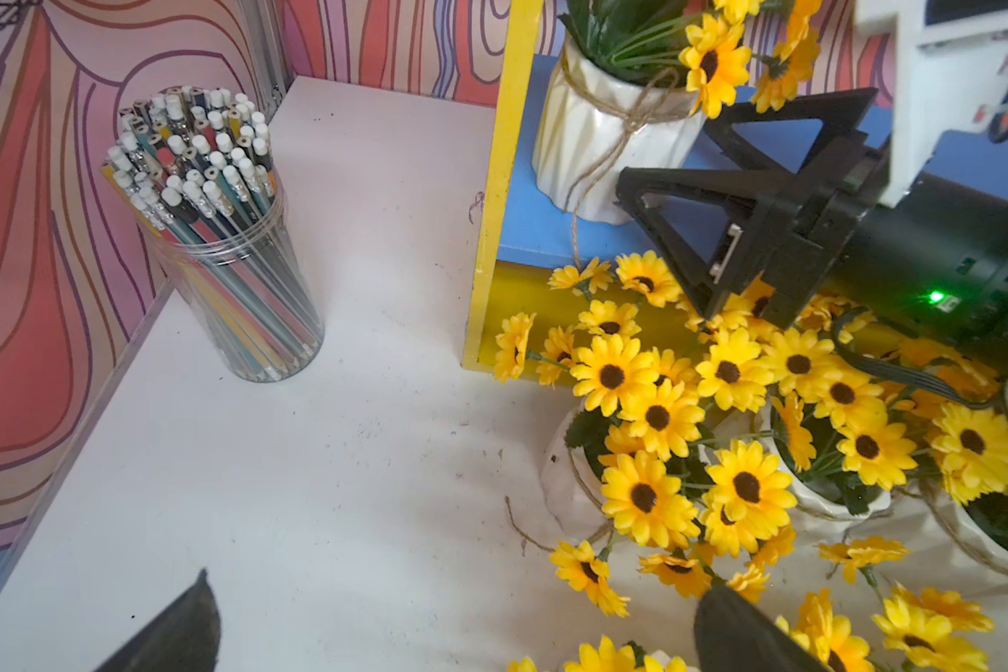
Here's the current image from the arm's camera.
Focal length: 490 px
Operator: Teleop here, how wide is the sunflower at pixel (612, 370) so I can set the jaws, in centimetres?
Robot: It's about 3.6 cm across.
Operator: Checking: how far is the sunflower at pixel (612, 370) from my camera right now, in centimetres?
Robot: About 22.8 cm.
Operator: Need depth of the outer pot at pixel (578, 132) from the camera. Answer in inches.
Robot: It's about 10.3 in away.
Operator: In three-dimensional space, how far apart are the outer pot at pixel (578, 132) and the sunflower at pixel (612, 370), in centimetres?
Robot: roughly 12.2 cm
